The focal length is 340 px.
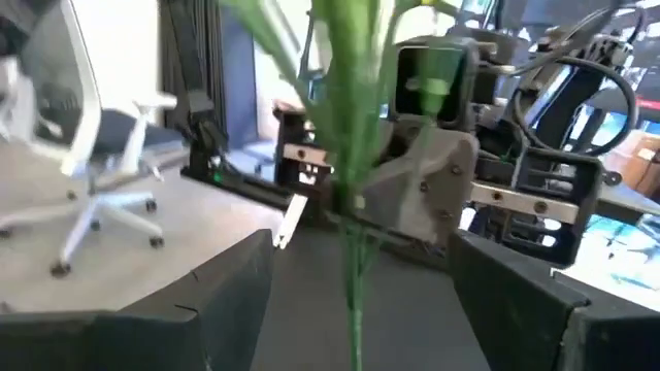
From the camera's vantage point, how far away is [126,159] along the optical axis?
5.142 ft

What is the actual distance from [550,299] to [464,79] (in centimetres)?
14.1

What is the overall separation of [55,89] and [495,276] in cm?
181.8

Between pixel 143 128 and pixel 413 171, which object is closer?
pixel 413 171

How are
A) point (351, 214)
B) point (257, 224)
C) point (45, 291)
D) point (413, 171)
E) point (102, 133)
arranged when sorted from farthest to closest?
point (257, 224)
point (102, 133)
point (45, 291)
point (413, 171)
point (351, 214)

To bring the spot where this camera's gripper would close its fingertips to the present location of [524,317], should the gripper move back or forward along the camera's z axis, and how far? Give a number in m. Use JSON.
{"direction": "back", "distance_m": 0.038}

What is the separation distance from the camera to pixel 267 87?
343.8 centimetres

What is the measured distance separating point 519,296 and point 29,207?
2.600 metres

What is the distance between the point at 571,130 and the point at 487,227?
369 mm

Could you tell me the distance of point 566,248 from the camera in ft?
0.494

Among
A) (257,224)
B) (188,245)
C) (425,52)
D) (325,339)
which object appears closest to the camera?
(425,52)

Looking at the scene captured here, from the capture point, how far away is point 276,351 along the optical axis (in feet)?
1.223

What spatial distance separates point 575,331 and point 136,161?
1.858m

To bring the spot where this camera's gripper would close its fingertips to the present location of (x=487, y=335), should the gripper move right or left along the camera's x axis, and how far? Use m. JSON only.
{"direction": "right", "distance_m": 0.028}

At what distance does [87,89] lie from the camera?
131.4 centimetres

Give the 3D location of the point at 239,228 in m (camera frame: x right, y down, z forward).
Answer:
(-0.614, 0.264, 2.125)

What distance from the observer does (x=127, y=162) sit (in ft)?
5.154

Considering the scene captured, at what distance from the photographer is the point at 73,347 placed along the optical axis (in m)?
0.034

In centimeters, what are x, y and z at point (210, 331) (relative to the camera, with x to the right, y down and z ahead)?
(-2.3, 2.7, 6.2)

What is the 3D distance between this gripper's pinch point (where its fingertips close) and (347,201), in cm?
2.3

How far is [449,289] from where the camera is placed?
0.566 metres

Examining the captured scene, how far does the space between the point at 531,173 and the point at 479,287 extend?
0.097 m

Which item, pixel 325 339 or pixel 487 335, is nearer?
pixel 487 335

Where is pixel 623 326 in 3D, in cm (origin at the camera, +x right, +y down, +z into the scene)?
(4.4, 2.1, 5.1)

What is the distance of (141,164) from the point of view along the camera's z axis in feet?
5.561

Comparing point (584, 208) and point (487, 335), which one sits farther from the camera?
point (584, 208)

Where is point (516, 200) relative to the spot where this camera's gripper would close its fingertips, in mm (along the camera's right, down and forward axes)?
(76, -12, 52)
